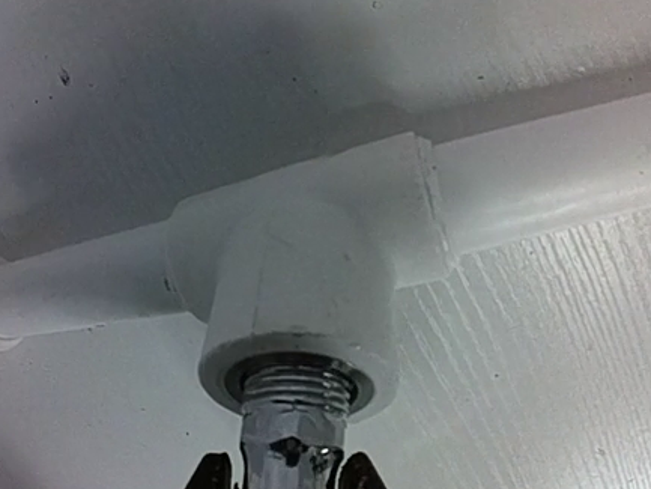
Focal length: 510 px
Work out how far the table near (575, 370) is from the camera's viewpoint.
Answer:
Close to 5.6 inches.
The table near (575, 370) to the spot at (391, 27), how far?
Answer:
Around 4.5 inches.
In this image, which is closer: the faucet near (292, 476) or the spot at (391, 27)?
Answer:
That's the faucet near (292, 476).
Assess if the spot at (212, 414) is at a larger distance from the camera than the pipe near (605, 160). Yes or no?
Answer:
yes
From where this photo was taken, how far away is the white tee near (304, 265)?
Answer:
It's roughly 3.6 inches from the lens.
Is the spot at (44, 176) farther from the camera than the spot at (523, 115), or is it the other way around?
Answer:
I'd go with the spot at (44, 176).
